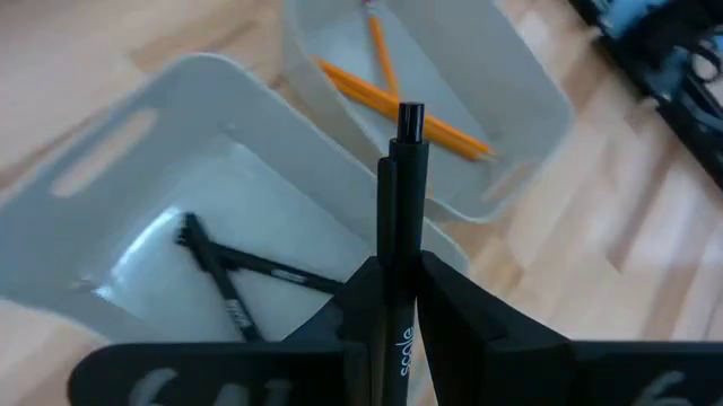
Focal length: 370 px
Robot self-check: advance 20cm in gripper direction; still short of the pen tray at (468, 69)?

yes

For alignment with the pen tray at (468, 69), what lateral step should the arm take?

Approximately 7.8cm right.

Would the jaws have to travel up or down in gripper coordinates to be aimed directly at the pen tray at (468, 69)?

Go up.

